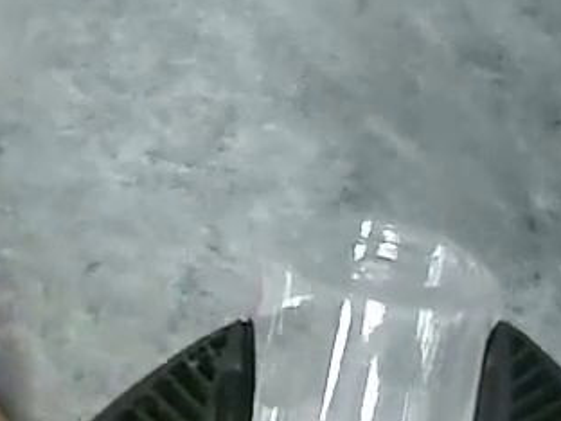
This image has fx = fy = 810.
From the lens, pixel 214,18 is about 22 centimeters away.
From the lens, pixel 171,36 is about 23 centimeters away.
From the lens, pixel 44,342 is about 24 centimeters away.
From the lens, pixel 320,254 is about 20 centimeters away.
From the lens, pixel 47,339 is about 24 centimeters away.
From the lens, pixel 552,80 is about 18 centimeters away.
